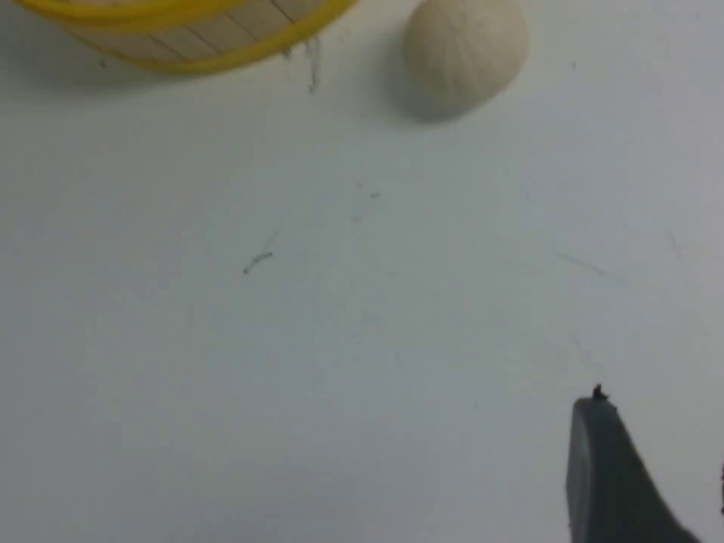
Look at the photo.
the spot at pixel (681, 474) camera distance	261 mm.
the spot at pixel (37, 306) camera range	364 mm.
the spot at pixel (37, 306) to the spot at pixel (681, 474) dist	315 mm.
camera-to-spot at pixel (127, 486) distance	342 mm.
